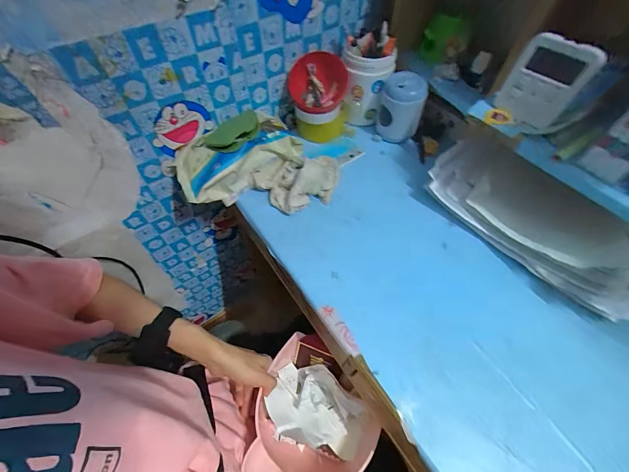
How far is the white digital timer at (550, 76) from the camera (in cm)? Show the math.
Edges: (586, 44), (516, 123)
True size ≈ 12.2 cm
Size in pixels = √((586 - 516)² + (123 - 44)²) = 106 px
Focal length ≈ 280 px
Distance from the camera = focal length × true size / size in pixels = 280 × 12.2 / 106 = 32.2 cm
